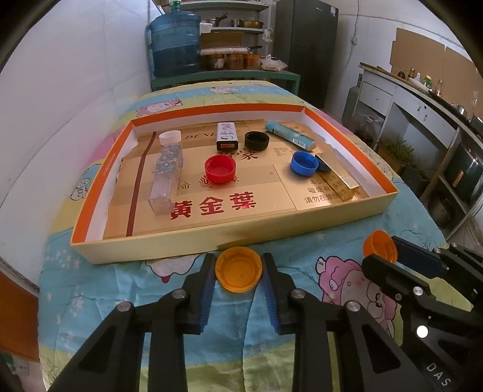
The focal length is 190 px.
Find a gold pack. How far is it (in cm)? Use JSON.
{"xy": [340, 179], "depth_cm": 16.8}
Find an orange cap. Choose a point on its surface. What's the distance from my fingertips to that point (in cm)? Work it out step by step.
Where the fingertips would meet: at (238, 258), depth ≈ 13.1 cm
Orange cap: at (238, 270), depth ≈ 12.0 cm
Ahead = object depth - fingertip depth = 12.0 - 13.1 = -1.1 cm
Right of the fingertips ≈ 0.0 cm
Down from the fingertips ≈ 0.5 cm
Total distance = √(ahead² + right² + down²) = √((-1.1)² + 0.0² + 0.5²) = 1.2 cm
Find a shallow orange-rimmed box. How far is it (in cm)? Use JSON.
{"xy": [229, 238], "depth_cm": 12.2}
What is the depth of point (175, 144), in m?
0.183
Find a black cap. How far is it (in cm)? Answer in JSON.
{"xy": [257, 141], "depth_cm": 22.2}
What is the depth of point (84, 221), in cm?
11.3
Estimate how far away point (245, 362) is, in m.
0.084
